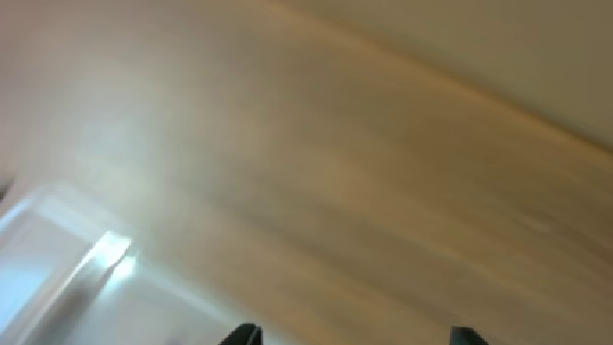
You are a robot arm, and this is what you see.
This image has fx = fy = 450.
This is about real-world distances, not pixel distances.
How far is pixel (x=298, y=41) to pixel (x=508, y=110)?

about 22.9 cm

100 cm: is pixel (x=298, y=41) farther than that from the camera? Return a boolean.

false

How far away from the viewer does pixel (x=189, y=238) sit?

about 41.6 cm

Can you measure pixel (x=417, y=302) to pixel (x=77, y=159)?

about 34.0 cm

